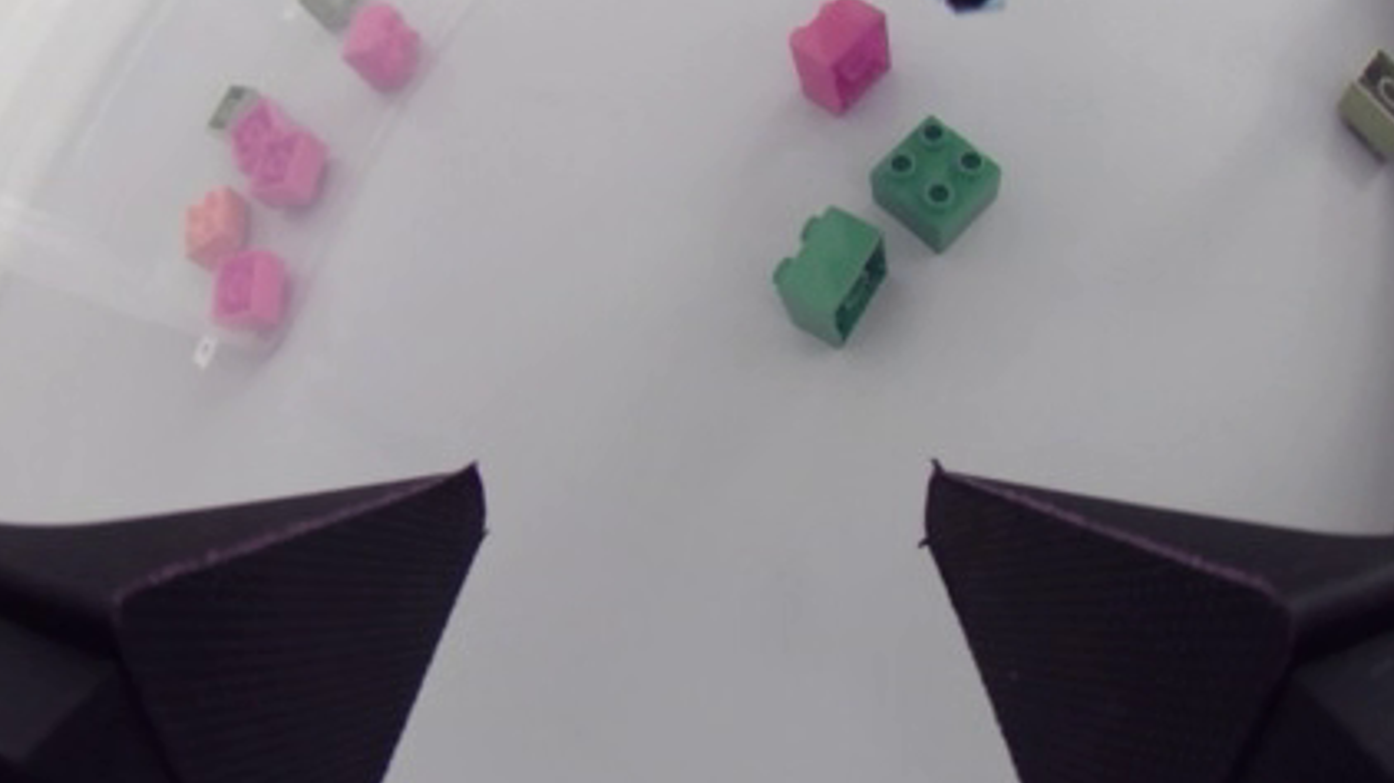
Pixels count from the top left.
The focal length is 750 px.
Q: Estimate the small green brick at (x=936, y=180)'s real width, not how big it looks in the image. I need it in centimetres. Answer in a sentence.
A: In reality, the small green brick at (x=936, y=180) is 3.4 centimeters wide.
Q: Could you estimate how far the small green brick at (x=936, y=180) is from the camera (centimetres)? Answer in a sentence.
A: Seen from the camera, the small green brick at (x=936, y=180) lies at a depth of 22.6 centimeters.
